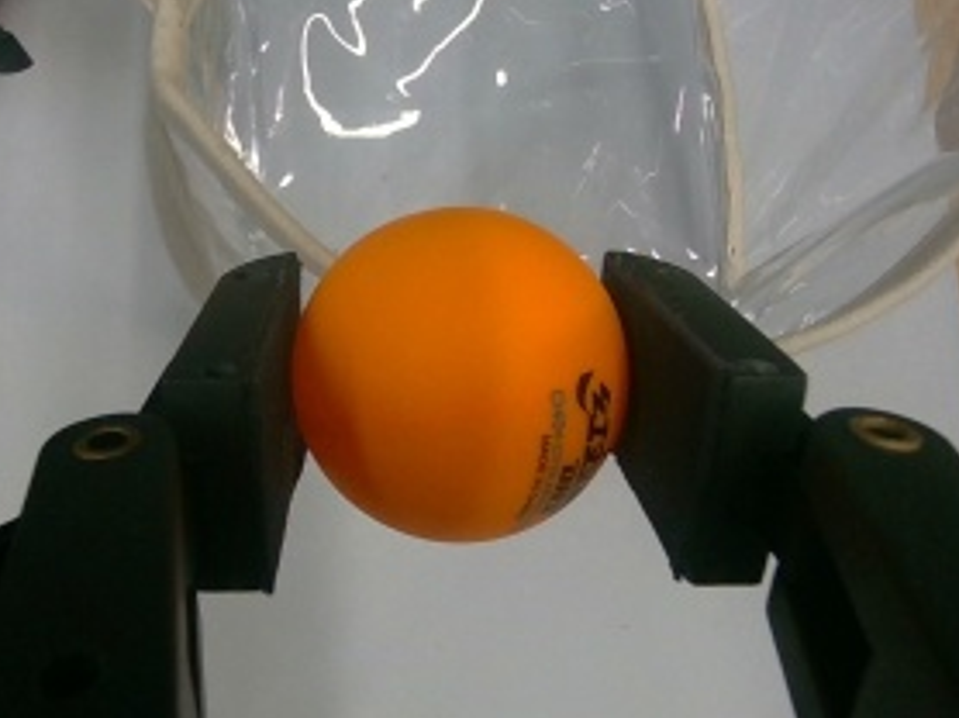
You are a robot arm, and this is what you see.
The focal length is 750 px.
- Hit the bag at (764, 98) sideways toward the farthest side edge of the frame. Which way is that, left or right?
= left
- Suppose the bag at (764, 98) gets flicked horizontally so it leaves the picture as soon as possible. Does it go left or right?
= right
